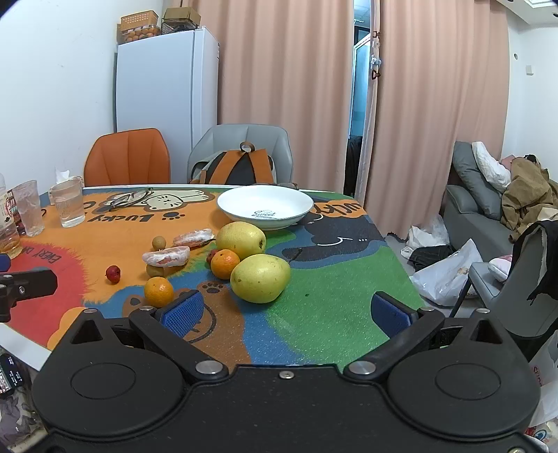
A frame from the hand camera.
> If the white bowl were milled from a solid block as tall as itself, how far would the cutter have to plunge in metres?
0.033 m
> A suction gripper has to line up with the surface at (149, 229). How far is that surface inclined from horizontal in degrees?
0°
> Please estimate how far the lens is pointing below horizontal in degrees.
26°
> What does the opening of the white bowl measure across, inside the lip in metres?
0.186 m
